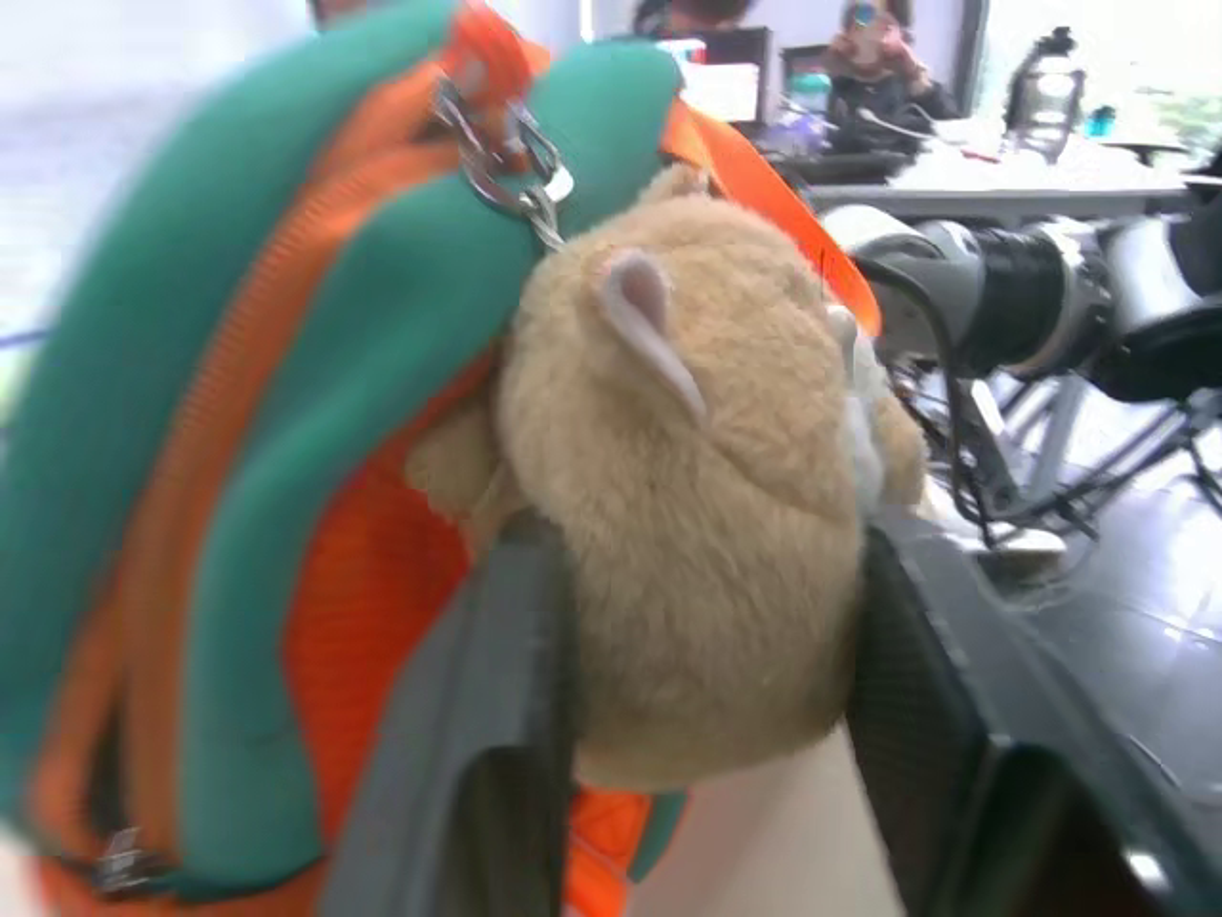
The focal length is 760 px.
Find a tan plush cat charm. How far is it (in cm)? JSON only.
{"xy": [716, 545], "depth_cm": 7.8}
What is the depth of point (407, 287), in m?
0.091
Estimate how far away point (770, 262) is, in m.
0.093
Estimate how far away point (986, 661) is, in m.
0.063
